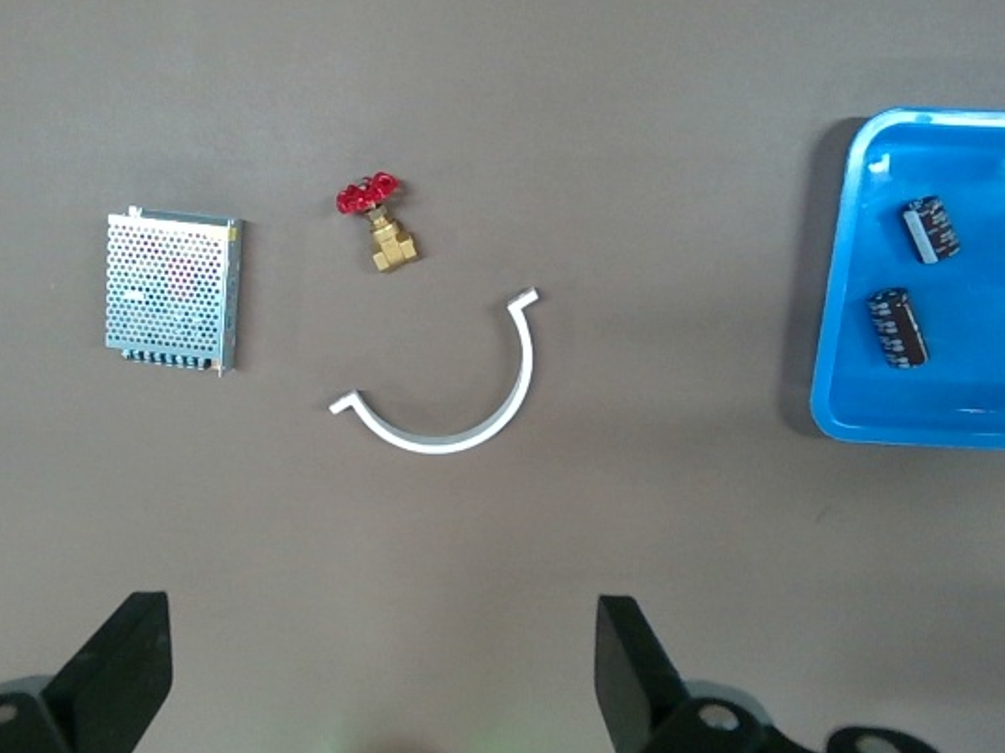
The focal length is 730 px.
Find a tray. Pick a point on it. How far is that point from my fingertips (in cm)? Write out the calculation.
Where the fingertips would meet: at (382, 634), depth ~ 16.4 cm
Tray: at (955, 156), depth ~ 57.4 cm
Ahead = object depth - fingertip depth = 57.4 - 16.4 = 41.0 cm
Right of the fingertips ~ 43.2 cm
Down from the fingertips ~ -22.6 cm
Straight-line distance = sqrt(ahead**2 + right**2 + down**2) = sqrt(41.0**2 + 43.2**2 + (-22.6)**2) = 63.7 cm
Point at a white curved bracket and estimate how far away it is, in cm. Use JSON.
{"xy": [469, 438], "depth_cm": 61.8}
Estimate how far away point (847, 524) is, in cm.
64.1
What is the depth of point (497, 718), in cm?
69.4
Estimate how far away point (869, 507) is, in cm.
63.7
